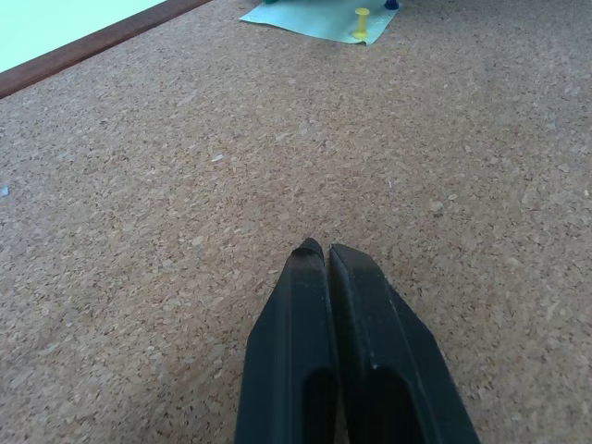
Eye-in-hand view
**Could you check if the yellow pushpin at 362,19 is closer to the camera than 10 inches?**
yes

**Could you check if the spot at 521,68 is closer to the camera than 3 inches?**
no

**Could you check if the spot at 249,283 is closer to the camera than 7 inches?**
yes

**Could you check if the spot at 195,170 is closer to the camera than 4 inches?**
no

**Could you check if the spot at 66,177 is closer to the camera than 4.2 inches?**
no

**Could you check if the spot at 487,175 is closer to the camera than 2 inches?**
no

